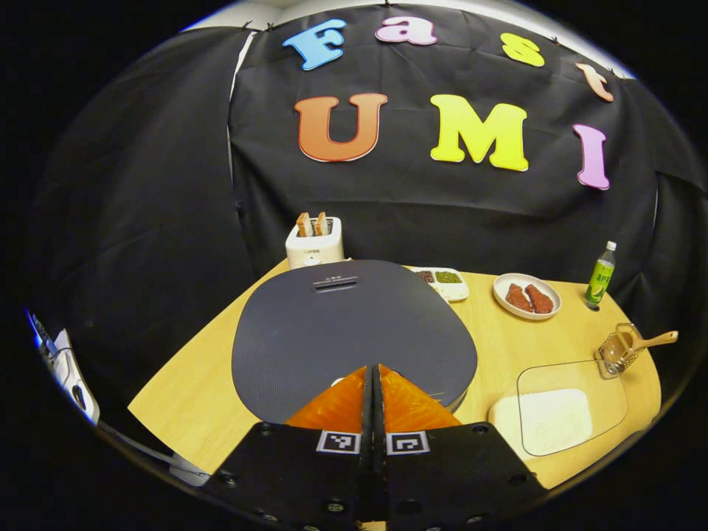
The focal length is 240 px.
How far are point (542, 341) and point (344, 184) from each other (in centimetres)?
76.1

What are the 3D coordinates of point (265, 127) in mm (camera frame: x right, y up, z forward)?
(-341, 561, 668)

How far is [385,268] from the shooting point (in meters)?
0.256

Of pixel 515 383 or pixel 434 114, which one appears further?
pixel 434 114

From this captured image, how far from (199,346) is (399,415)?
0.490 metres

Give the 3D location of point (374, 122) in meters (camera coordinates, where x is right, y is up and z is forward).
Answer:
(0.050, 0.533, 0.639)

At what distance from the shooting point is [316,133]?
67.4 centimetres

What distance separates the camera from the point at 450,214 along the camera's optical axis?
731 millimetres

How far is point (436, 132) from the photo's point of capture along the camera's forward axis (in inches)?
24.30

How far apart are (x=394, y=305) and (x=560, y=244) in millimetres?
880

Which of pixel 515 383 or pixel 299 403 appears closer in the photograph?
pixel 299 403

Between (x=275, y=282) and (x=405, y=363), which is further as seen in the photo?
(x=275, y=282)

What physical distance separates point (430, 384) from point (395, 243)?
0.716 meters

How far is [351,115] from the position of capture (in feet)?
2.087

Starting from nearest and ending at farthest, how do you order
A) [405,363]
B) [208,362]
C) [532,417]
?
[405,363]
[532,417]
[208,362]

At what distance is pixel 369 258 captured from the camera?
0.858m

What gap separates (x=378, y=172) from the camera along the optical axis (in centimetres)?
71.2

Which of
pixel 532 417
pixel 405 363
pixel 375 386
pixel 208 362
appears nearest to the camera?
pixel 375 386

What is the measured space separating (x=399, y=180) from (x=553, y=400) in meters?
0.775

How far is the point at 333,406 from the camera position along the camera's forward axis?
9.1 centimetres

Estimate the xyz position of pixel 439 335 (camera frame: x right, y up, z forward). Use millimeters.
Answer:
(65, -63, 166)

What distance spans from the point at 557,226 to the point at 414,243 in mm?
577

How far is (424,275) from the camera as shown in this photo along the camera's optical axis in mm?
628
